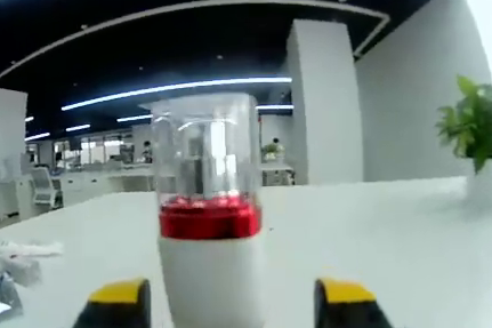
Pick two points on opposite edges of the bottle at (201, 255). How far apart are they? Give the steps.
Real size ≈ 3.6 cm
Edges: (161, 257), (263, 252)
Apparent size = √((263 - 161)² + (257 - 252)²) = 102 px
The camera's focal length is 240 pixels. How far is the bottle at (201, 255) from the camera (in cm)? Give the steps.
Distance from the camera = focal length × real size / apparent size = 240 × 3.6 / 102 = 8.5 cm
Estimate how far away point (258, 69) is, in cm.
410.3
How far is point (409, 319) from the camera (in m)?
0.139
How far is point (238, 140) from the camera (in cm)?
8.0
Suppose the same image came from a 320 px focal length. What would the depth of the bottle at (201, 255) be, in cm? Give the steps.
Distance from the camera = focal length × real size / apparent size = 320 × 3.6 / 102 = 11.3 cm
